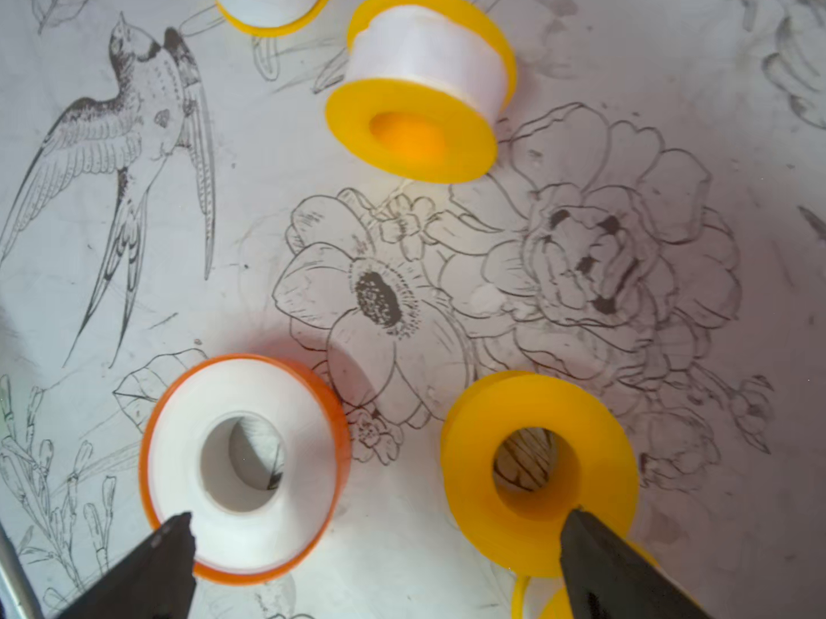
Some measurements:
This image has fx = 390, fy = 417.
Tell me the width of the sealing tape at 257,530 in the real world. Give it in cm.
7.1 cm
Give me the depth of the roll at 413,107. Give it in cm.
11.9 cm
